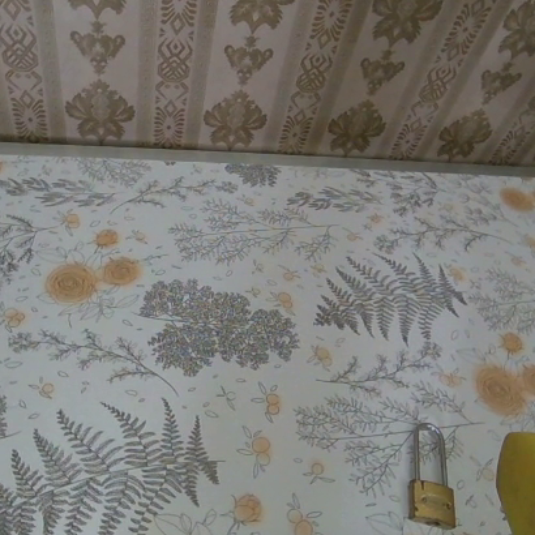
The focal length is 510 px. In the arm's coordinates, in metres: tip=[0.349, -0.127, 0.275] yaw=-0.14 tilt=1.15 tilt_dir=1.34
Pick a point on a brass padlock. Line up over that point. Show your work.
Brass padlock: pixel (432, 492)
Spot straight below the gripper: below the image
Error right in the image ≈ 0.182 m
Error up in the image ≈ 0.075 m
Image right, in the arm's axes = (cos(yaw), sin(yaw)) = (cos(-0.14), sin(-0.14)) = (0.990, -0.140)
Image up, in the arm's axes = (-sin(yaw), cos(yaw)) = (0.140, 0.990)
Move = error right * image right + error up * image up = 0.182 * (0.990, -0.140) + 0.075 * (0.140, 0.990) = (0.191, 0.049) m
Target = tip + move = (0.349, -0.127) + (0.191, 0.049) = (0.540, -0.078) m
Length of the move = sqrt(0.191^2 + 0.049^2) = 0.197 m
Lined up before the move (within 0.02 m)? 0.197 >= 0.02, so no
